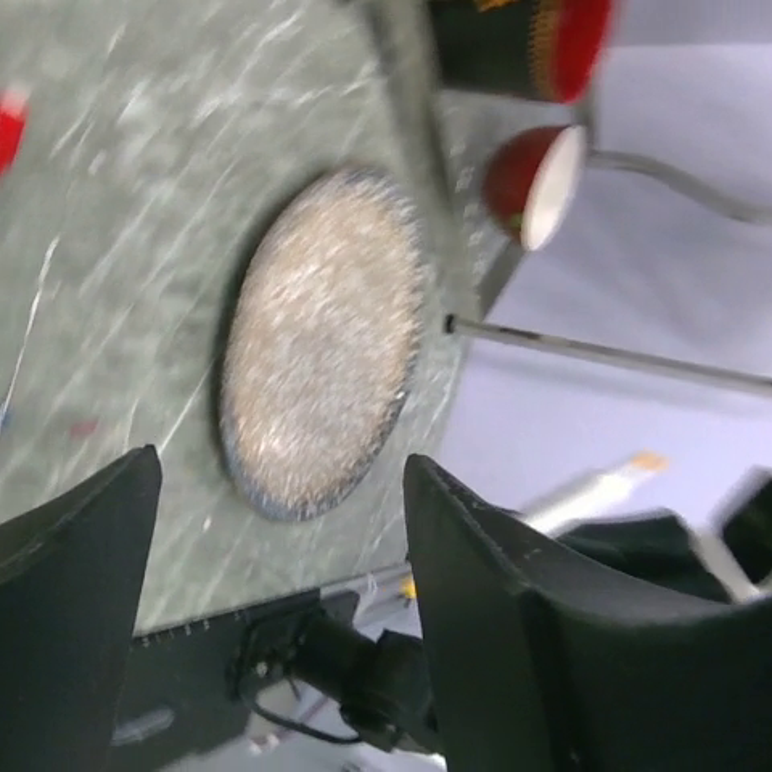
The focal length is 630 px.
To center on the red cap at [4, 119], the arm must translate left.
The Euclidean distance from the gripper fingertips to the speckled plate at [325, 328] is 0.335 metres.
Along the tool axis, the red cap at [4, 119] sits beyond the tool tip by 0.148 metres.
